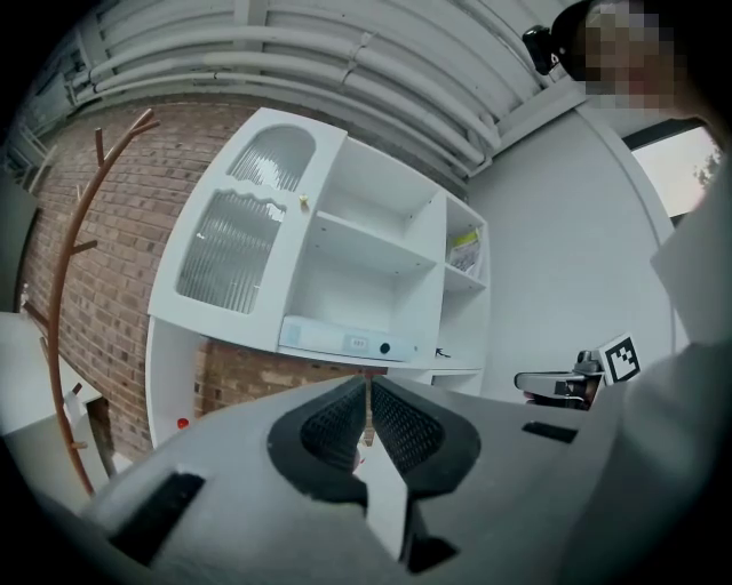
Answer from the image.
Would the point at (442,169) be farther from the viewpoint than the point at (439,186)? yep
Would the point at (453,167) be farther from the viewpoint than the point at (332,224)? yep
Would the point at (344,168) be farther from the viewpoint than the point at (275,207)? yep
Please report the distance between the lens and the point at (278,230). 33.0 cm
